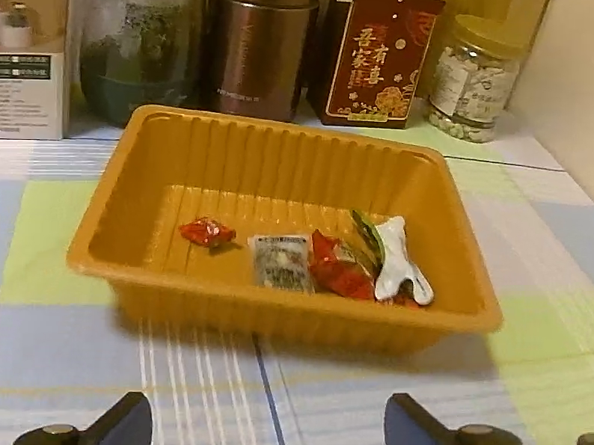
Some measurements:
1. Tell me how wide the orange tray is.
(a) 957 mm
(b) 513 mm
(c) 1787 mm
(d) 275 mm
d
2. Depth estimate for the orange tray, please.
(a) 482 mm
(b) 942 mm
a
